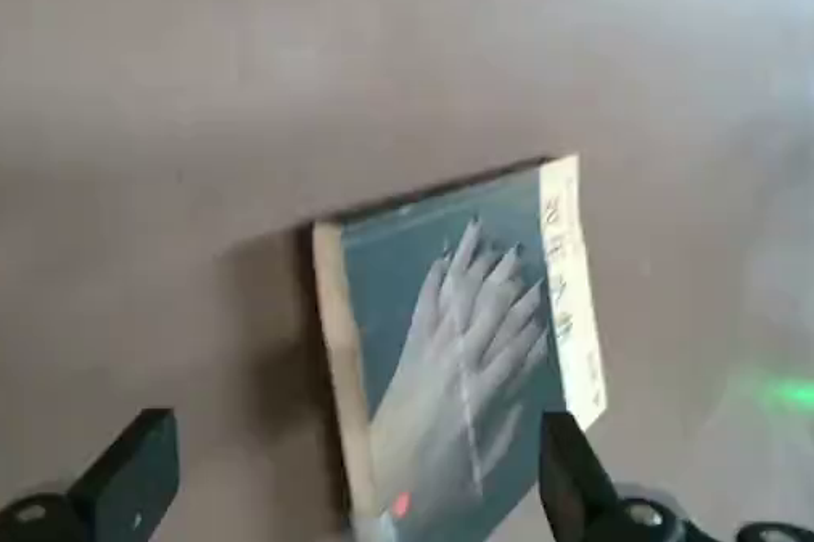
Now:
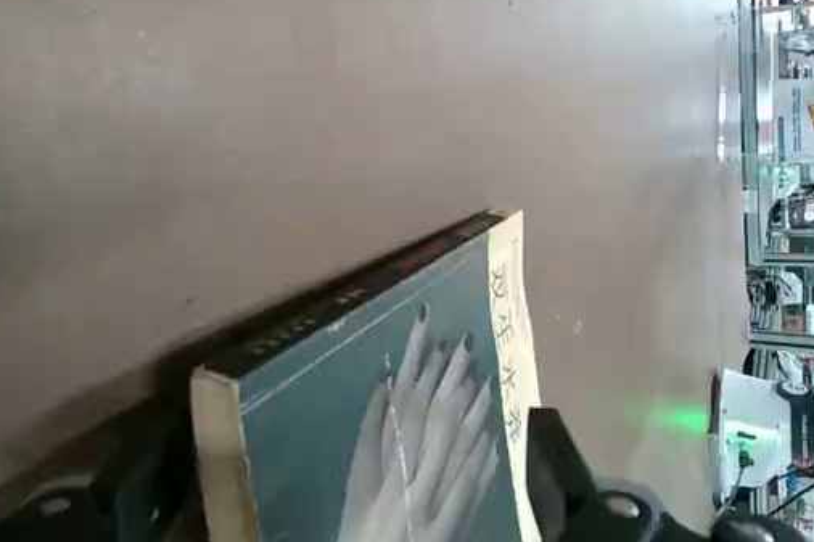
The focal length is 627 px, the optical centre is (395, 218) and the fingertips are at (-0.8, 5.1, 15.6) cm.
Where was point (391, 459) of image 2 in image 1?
[446, 312]
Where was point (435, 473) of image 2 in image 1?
[485, 337]
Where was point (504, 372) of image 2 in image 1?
[554, 283]
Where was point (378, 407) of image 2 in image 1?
[438, 273]
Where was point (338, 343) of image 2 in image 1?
[408, 223]
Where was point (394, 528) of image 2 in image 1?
[447, 361]
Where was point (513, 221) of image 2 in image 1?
[567, 163]
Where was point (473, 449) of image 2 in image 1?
[521, 332]
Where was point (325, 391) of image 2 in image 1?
[399, 252]
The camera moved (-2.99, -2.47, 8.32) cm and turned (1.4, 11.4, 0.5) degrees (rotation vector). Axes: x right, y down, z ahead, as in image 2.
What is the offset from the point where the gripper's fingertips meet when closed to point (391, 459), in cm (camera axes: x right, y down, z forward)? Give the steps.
In image 1: (446, 312)
Lens distortion: small
Corrected for the turn = (446, 312) rotated by (-1.4, -11.4, -0.5) degrees = (322, 328)
Disparity in y = 328 - 459 = -131 px
Pixels from centre = 328 - 218 = 110 px
Depth = (focal length * move down - pixels from centre * move ahead) / disparity = (627 * (-2.47) - 110 * 8.32) / (-131) = (-1548.69 - 915.2) / (-131) = -2463.89 / (-131) = 18.8 cm
Right of the camera = (x - centre x) * depth / focal length = (391 - 395) * 18.8 / 627 = -0.1 cm
Down from the camera = (y - centre y) * depth / focal length = (459 - 218) * 18.8 / 627 = 7.2 cm
Offset = (right, down, depth) - fingertips = (-0.1, 7.2, 18.8) - (-0.8, 5.1, 15.6) = (0.7, 2.1, 3.2) cm
Is that point where the fingertips would close? no
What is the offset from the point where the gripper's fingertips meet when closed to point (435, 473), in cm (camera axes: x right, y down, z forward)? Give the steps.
In image 1: (485, 337)
Lens distortion: small
Corrected for the turn = (485, 337) rotated by (-1.4, -11.4, -0.5) degrees = (361, 352)
Disparity in y = 352 - 473 = -121 px
Pixels from centre = 352 - 218 = 134 px
Depth = (focal length * move down - pixels from centre * move ahead) / disparity = (627 * (-2.47) - 134 * 8.32) / (-121) = (-1548.69 - 1114.88) / (-121) = -2663.57 / (-121) = 22.0 cm
Right of the camera = (x - centre x) * depth / focal length = (435 - 395) * 22.0 / 627 = 1.4 cm
Down from the camera = (y - centre y) * depth / focal length = (473 - 218) * 22.0 / 627 = 8.9 cm
Offset = (right, down, depth) - fingertips = (1.4, 8.9, 22.0) - (-0.8, 5.1, 15.6) = (2.2, 3.8, 6.4) cm
Is that point where the fingertips would close? no
